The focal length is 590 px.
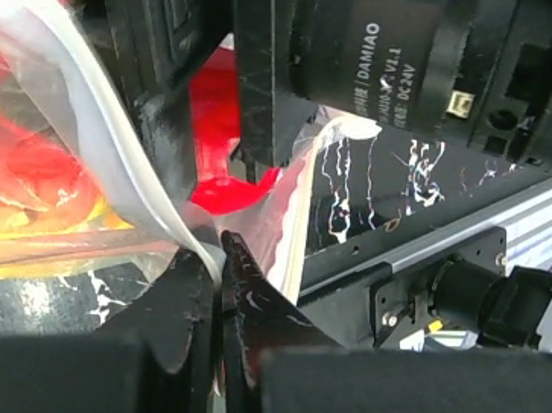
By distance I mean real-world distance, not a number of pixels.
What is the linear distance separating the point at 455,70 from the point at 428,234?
49.7 centimetres

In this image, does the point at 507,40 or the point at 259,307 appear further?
the point at 507,40

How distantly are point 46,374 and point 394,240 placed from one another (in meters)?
0.562

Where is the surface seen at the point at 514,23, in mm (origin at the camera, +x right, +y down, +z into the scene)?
(49, -38, 124)

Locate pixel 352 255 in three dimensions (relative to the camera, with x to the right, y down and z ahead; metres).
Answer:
(0.068, 0.044, 0.550)

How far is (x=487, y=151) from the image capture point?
14.3cm

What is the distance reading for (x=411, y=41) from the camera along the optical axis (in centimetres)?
13.0

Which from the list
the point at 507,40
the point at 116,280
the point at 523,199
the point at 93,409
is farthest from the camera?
the point at 523,199

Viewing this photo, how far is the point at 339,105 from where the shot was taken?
14.8cm

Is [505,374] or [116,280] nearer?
[505,374]

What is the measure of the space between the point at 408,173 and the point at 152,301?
19.33 inches

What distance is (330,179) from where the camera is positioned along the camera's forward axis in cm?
50.6

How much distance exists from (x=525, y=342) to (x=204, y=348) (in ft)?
1.621

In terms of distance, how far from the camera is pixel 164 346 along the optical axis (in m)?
0.077

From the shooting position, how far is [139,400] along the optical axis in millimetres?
38

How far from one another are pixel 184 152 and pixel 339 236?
388mm

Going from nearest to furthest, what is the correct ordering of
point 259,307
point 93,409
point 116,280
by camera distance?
1. point 93,409
2. point 259,307
3. point 116,280

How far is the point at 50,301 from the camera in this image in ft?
1.261

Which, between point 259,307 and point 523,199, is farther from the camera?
point 523,199

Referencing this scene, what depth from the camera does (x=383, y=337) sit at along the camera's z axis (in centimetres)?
58.5

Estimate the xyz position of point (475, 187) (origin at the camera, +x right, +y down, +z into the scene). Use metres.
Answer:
(0.207, -0.021, 0.636)

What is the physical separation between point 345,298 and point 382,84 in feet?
1.409

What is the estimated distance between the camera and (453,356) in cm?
3.6
